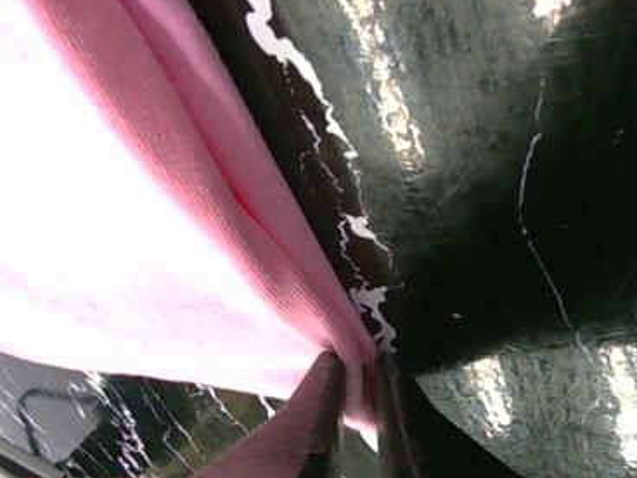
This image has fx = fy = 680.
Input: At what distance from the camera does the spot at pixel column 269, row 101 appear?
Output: approx. 12 cm
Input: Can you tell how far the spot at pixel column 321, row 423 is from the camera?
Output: approx. 10 cm
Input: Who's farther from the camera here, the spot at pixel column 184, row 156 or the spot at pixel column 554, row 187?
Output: the spot at pixel column 184, row 156
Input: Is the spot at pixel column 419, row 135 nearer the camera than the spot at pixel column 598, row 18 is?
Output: nope
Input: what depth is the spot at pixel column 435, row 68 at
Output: approx. 9 cm
